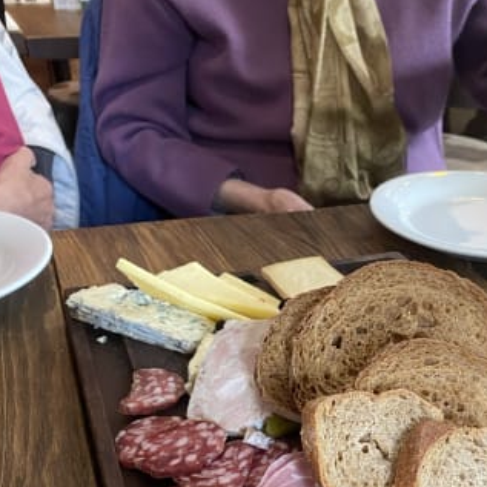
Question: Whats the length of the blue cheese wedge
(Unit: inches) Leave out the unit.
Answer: 3.8

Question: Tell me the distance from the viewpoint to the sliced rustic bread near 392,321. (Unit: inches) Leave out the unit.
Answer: 26.7

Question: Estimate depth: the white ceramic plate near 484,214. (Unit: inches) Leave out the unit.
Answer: 37.0

